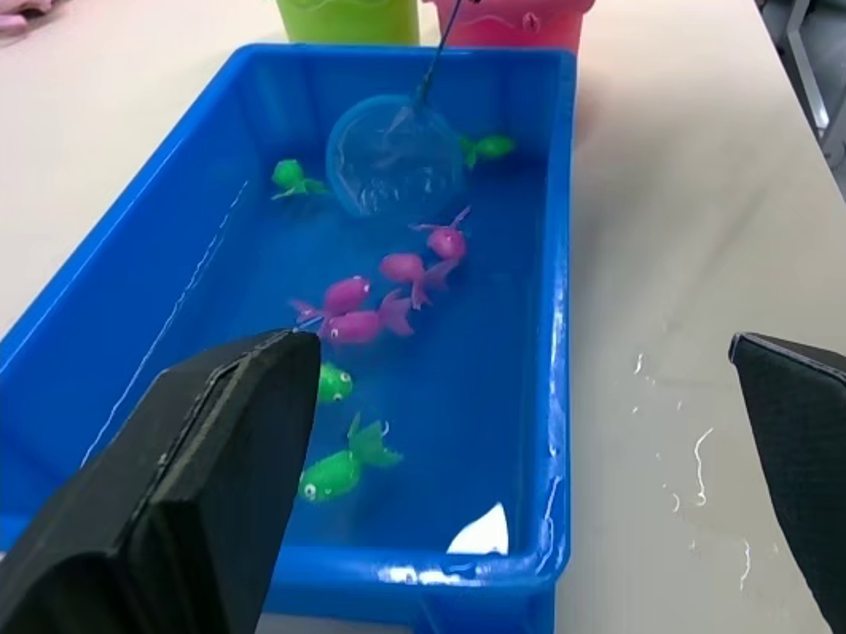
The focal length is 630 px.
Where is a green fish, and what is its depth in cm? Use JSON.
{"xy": [497, 145], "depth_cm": 36.0}
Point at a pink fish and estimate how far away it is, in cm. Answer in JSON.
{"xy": [362, 325], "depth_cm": 27.5}
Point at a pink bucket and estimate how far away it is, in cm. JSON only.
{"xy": [536, 5], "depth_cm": 36.7}
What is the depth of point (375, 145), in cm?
35.0
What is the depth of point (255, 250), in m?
0.33
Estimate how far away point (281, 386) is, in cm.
8.1
